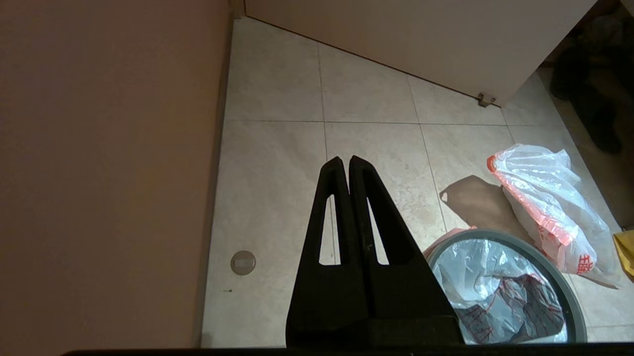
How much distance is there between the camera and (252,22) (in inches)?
45.37

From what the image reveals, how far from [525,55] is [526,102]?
0.229m

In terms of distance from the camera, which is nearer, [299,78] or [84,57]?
[84,57]

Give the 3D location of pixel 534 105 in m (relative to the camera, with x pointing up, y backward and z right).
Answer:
(0.250, -1.042, 0.724)

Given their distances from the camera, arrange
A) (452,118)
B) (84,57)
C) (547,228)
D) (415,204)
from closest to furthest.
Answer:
1. (84,57)
2. (547,228)
3. (415,204)
4. (452,118)

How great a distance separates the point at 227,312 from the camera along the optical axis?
70.2 cm

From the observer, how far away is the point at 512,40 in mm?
858

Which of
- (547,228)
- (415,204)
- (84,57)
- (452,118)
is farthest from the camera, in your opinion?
(452,118)

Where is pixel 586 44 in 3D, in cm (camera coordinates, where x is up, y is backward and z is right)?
(50.2, -116.6, 100.2)

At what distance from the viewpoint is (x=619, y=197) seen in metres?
0.881

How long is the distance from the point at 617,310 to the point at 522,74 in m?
0.675

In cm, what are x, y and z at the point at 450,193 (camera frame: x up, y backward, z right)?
(-3.2, -88.4, 37.7)

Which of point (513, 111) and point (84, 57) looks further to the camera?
point (513, 111)

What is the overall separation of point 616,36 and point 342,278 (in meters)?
1.548

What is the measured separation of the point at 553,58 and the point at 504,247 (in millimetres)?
993

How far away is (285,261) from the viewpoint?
2.514ft

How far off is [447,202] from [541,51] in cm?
47.7

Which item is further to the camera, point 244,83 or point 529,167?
point 244,83

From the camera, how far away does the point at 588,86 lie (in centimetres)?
103.8

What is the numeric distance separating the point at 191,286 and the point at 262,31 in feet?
2.932

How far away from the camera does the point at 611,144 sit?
95.1 centimetres

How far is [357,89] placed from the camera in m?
1.043

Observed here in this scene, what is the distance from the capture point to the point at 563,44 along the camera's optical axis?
117.7 centimetres
